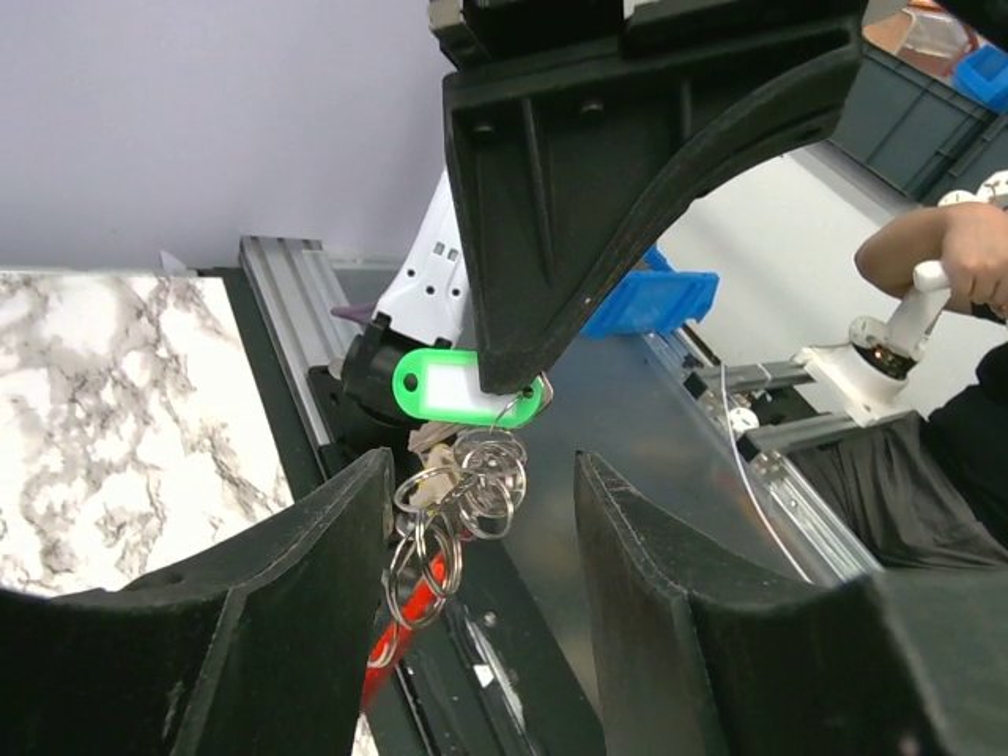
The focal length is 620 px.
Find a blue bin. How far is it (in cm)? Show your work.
Pixel: (982, 71)
Opposite edges: (980, 49), (980, 101)
Span in the image = 101 - 49 = 52 px
Physical span ≈ 15.5 cm
Distance = focal length * physical span / span in the image = 620 * 15.5 / 52 = 184.8 cm
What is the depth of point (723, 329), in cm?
240.7
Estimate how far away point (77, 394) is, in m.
0.481
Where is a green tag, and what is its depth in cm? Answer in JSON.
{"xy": [435, 381], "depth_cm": 18.9}
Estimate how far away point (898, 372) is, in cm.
91.4
